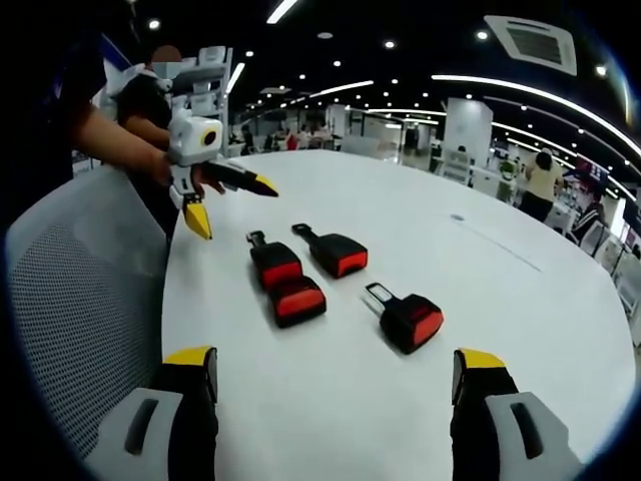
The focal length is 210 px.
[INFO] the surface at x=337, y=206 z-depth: 18.6 inches.
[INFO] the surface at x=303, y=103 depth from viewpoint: 205.7 inches.
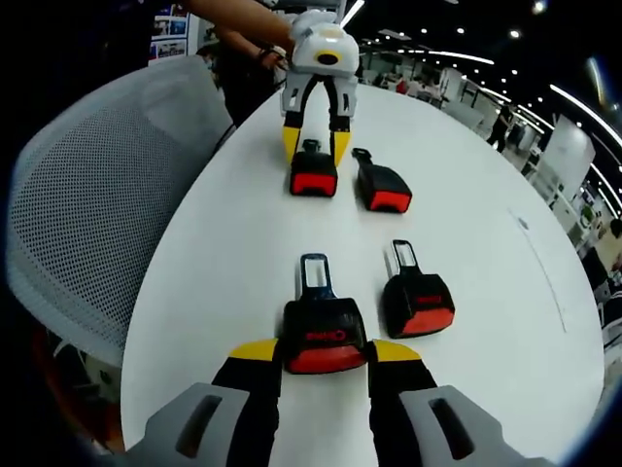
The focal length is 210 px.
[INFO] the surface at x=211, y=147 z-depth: 11.7 inches.
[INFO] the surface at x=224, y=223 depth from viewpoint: 7.5 inches.
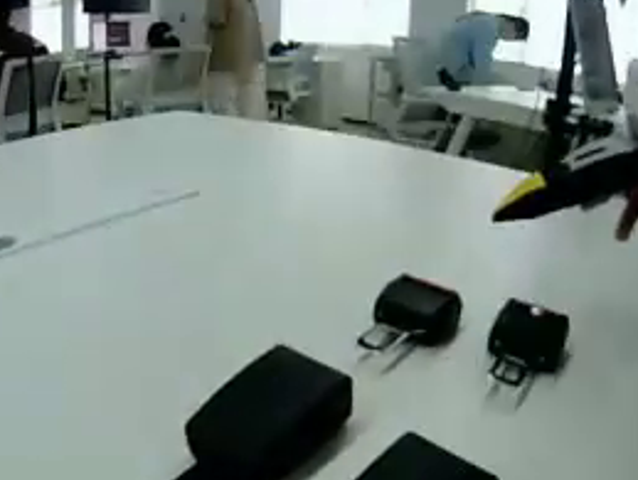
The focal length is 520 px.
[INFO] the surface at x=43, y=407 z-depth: 10.0 inches.
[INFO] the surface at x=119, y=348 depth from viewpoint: 12.3 inches.
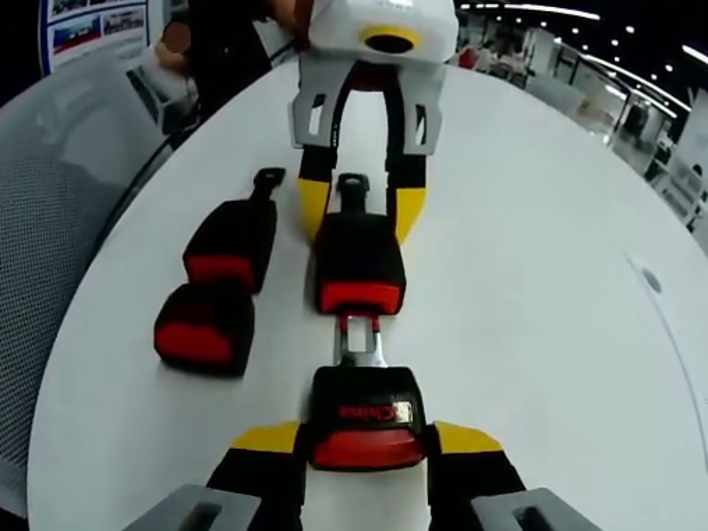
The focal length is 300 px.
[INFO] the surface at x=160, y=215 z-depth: 9.1 inches.
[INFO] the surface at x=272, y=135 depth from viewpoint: 13.8 inches.
